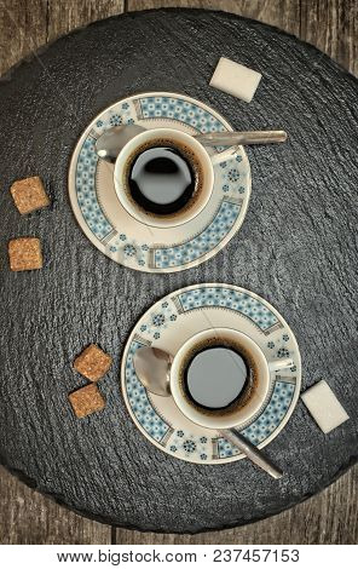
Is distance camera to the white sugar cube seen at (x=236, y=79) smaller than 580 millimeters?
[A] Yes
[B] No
B
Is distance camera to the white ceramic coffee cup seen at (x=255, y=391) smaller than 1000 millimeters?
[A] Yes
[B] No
A
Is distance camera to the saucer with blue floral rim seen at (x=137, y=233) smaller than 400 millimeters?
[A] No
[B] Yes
A
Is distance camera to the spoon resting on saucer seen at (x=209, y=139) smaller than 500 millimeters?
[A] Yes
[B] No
B
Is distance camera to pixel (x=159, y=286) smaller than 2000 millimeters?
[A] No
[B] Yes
B
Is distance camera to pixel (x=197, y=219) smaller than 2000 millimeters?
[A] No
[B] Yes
B
